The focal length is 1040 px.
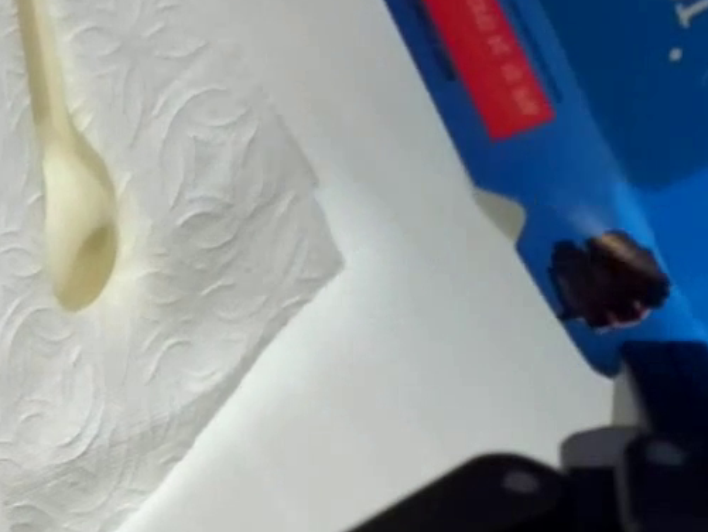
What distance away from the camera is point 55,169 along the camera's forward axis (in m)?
0.347

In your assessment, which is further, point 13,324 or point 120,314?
point 13,324

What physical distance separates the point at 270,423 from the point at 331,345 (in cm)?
3.3

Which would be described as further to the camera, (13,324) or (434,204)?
(13,324)

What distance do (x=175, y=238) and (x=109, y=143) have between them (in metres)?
0.041

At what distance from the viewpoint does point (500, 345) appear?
0.250 m

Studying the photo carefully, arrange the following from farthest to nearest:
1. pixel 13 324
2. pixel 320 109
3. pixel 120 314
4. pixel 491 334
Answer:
pixel 13 324, pixel 120 314, pixel 320 109, pixel 491 334

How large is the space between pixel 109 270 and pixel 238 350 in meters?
0.056

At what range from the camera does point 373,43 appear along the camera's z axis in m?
0.272

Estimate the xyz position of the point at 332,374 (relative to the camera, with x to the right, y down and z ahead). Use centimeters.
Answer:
(-0.5, 3.0, 28.4)

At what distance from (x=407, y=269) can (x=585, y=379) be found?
0.186 ft

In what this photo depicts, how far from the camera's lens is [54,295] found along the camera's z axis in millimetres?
360

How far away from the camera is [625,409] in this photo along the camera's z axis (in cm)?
15.0

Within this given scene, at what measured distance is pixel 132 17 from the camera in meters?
0.329

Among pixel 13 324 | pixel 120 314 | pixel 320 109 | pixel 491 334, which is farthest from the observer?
pixel 13 324

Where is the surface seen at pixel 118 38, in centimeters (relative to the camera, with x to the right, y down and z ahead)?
(-7.1, -6.9, 33.3)

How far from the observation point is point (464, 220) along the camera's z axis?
25.5 cm

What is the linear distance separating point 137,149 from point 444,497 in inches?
9.27

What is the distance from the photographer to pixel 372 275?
0.274 metres

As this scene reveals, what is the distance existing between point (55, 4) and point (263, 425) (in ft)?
0.507

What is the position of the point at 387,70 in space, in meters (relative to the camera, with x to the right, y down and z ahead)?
(0.009, -0.050, 0.269)

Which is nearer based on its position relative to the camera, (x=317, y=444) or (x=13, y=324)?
(x=317, y=444)

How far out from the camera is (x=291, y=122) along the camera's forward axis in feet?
0.950
